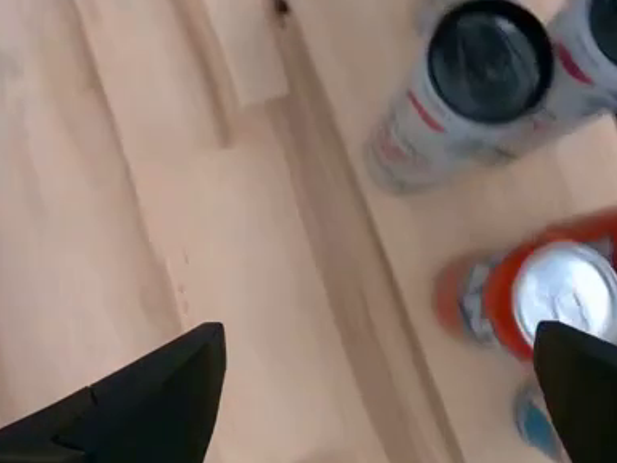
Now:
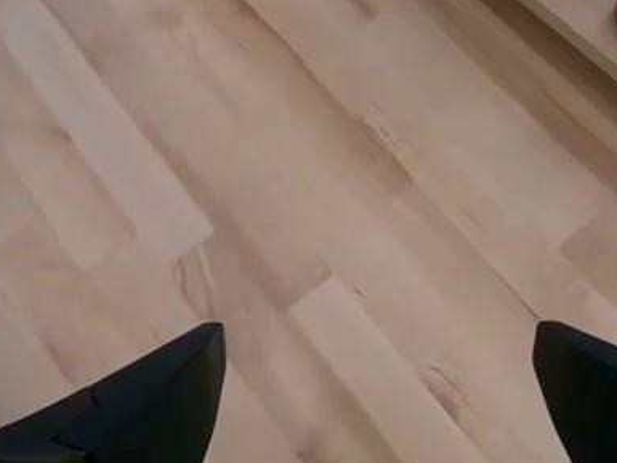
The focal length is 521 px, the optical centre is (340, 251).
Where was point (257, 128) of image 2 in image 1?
[53, 238]
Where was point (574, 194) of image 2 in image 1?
[335, 416]
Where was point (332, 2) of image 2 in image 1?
[191, 110]
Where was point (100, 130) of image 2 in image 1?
out of view
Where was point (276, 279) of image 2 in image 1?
[14, 406]
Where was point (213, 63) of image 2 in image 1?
[36, 141]
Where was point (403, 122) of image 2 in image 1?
[204, 282]
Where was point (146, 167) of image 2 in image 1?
out of view
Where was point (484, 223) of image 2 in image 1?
[235, 417]
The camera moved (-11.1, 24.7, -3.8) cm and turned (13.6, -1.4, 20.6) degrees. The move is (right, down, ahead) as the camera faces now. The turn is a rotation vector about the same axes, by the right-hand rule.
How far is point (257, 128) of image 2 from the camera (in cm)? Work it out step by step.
Match in image 1: (53, 238)
Lens distortion: small
Corrected for the turn = (53, 238) rotated by (-13.6, 1.4, -20.6) degrees = (93, 465)
Disparity in y = 465 - 128 = 337 px
Pixels from centre = 465 - 251 = 214 px
Depth = (focal length * move down - pixels from centre * move ahead) / disparity = (521 * 24.7 - 214 * (-3.8)) / 337 = (12868.7 - (-813.2)) / 337 = 13681.9 / 337 = 40.6 cm
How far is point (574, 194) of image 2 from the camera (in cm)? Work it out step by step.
Match in image 1: (335, 416)
Lens distortion: small
Corrected for the turn = (335, 416) rotated by (-13.6, 1.4, -20.6) degrees = (436, 551)
Disparity in y = 551 - 194 = 357 px
Pixels from centre = 551 - 251 = 300 px
Depth = (focal length * move down - pixels from centre * move ahead) / disparity = (521 * 24.7 - 300 * (-3.8)) / 357 = (12868.7 - (-1140)) / 357 = 14008.7 / 357 = 39.2 cm
